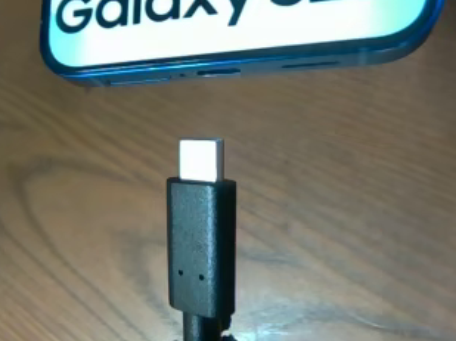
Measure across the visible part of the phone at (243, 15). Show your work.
Physical size ≈ 7.3 cm
Edges: (43, 15), (437, 15)
Apparent size = 437 - 43 = 394 px
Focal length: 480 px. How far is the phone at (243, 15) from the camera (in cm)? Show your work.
Depth = focal length · physical size / apparent size = 480 · 7.3 / 394 = 8.9 cm
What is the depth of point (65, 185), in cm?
33.2
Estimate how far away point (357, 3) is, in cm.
7.6
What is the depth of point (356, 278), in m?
0.245
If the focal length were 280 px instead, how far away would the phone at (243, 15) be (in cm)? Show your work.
Depth = focal length · physical size / apparent size = 280 · 7.3 / 394 = 5.2 cm
